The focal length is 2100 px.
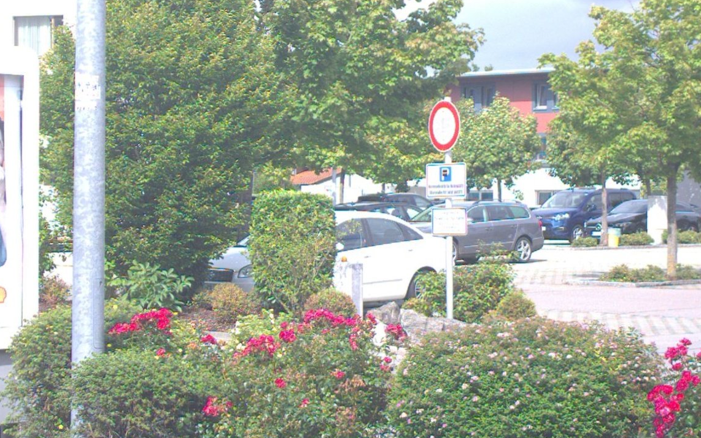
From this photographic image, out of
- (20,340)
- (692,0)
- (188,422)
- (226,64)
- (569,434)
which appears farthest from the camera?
(692,0)

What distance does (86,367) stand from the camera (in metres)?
12.7

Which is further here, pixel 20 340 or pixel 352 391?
pixel 20 340

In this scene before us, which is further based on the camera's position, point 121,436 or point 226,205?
point 226,205

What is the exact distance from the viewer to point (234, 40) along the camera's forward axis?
26.4 metres

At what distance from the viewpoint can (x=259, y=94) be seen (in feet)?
86.6

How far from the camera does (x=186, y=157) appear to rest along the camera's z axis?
26.2 meters

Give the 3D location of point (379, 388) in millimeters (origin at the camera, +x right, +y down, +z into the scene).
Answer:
(145, 855, 10680)

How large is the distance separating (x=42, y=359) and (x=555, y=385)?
3713 millimetres

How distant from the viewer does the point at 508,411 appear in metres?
10.2

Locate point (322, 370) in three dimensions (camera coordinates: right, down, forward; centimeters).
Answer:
(-15, 80, 1117)

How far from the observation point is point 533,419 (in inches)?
402

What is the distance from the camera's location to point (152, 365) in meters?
11.6

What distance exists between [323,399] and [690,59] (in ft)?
92.5

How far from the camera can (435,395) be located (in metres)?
10.5

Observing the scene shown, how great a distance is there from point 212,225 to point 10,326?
13.1 m

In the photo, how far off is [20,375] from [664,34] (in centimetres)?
2692

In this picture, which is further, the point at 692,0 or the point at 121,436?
the point at 692,0

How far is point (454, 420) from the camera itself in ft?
33.9

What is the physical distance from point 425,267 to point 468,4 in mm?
4682

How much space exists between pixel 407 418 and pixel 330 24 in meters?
20.3

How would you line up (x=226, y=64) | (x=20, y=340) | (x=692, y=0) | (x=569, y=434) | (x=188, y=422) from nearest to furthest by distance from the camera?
(x=569, y=434) < (x=188, y=422) < (x=20, y=340) < (x=226, y=64) < (x=692, y=0)

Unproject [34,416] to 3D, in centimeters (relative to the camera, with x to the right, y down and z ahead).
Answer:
(-204, 127, 1354)
